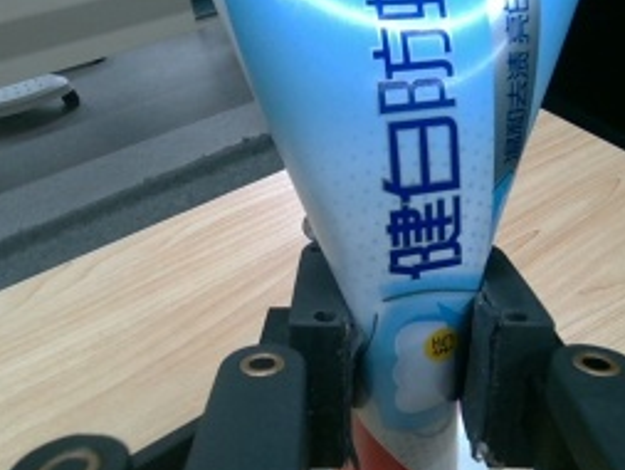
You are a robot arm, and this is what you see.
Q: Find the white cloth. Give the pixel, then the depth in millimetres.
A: white cloth not found
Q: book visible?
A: no
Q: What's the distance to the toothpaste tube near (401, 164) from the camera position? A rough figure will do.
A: 71 millimetres
